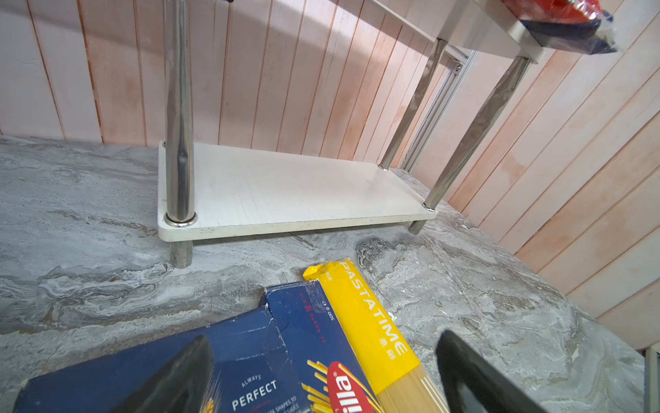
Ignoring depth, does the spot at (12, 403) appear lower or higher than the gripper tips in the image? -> Lower.
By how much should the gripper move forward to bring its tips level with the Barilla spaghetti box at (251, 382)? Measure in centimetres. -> 2.4 cm.
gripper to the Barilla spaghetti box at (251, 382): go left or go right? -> Left.
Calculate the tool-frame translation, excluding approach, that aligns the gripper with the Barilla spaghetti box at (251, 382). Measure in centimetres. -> 4.7 cm left, 7.0 cm down.
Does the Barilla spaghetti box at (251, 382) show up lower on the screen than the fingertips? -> Yes.
